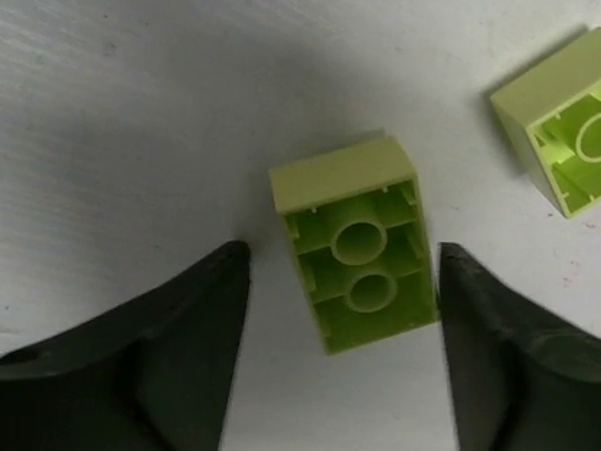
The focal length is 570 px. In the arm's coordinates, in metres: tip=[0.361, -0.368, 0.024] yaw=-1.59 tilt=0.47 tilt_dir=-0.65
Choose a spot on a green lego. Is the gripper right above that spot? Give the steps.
Green lego: pixel (584, 120)
Where the gripper would land: (340, 253)
Offset right in the picture ~ 0.054 m
Offset up in the picture ~ 0.038 m
Picture right, in the arm's axes = (cos(yaw), sin(yaw)) = (cos(-1.59), sin(-1.59)) = (-0.019, -1.000)
Picture up, in the arm's axes = (-sin(yaw), cos(yaw)) = (1.000, -0.019)
Move = offset right * picture right + offset up * picture up = 0.054 * (-0.019, -1.000) + 0.038 * (1.000, -0.019) = (0.037, -0.055) m
Target = tip + move = (0.361, -0.368) + (0.037, -0.055) = (0.398, -0.423) m
Length of the move = sqrt(0.037**2 + (-0.055)**2) = 0.066 m
Lined up (within 0.02 m)? 0.066 >= 0.02, so no
